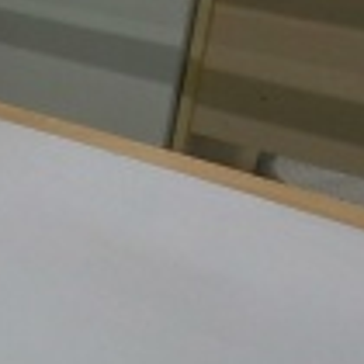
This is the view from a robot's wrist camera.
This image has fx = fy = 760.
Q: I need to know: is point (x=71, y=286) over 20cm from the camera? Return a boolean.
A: True
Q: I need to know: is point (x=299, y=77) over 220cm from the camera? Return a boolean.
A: False
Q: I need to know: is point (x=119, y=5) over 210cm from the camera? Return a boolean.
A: False
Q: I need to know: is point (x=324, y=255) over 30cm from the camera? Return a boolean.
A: True
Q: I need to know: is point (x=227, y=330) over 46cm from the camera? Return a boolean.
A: False
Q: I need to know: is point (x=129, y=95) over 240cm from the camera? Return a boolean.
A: False
